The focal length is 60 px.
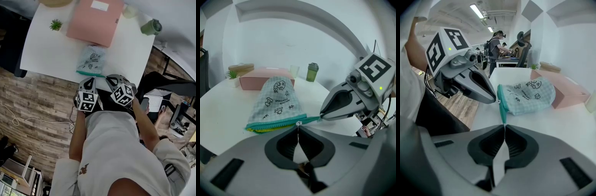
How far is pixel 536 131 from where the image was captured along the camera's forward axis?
10.6cm

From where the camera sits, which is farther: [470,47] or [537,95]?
[537,95]

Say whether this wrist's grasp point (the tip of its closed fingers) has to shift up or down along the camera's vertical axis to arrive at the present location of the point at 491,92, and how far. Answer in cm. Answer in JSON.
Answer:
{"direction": "up", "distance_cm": 6.4}

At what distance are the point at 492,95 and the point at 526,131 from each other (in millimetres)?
108

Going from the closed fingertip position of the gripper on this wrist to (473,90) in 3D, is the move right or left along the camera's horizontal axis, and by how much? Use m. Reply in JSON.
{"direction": "left", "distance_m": 0.059}

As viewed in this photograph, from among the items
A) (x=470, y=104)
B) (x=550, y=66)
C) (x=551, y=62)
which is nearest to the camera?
(x=550, y=66)

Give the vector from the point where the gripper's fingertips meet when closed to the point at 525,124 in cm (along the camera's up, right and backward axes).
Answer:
(-1.5, 5.8, -1.7)

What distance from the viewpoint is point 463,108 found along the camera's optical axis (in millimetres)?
1166

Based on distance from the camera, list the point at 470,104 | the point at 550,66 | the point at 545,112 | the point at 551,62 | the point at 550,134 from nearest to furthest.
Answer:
the point at 550,134, the point at 545,112, the point at 550,66, the point at 551,62, the point at 470,104

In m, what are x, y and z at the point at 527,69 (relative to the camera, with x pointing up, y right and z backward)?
(0.268, 0.273, -0.465)

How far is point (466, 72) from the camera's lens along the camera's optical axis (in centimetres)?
12.0

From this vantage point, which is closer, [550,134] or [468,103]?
[550,134]

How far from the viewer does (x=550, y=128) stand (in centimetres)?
10.1

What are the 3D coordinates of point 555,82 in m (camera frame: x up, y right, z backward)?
(0.059, 0.211, -0.149)

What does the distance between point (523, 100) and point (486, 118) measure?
0.366 ft

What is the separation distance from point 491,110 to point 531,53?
3.281 ft

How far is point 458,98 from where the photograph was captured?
142.7cm

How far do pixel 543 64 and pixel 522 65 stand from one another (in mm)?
282

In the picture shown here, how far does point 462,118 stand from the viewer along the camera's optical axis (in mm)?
988

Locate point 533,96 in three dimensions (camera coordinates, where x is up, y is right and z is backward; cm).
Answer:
(0.4, 10.8, -15.9)

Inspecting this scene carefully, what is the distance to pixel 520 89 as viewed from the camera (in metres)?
0.187

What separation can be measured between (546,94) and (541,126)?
89 mm

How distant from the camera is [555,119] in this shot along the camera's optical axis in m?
0.111

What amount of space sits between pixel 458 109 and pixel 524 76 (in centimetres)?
136.6

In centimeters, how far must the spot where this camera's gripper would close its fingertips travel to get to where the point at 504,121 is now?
2.8

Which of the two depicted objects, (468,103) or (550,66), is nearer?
(550,66)

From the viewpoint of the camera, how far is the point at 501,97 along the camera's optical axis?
0.177 meters
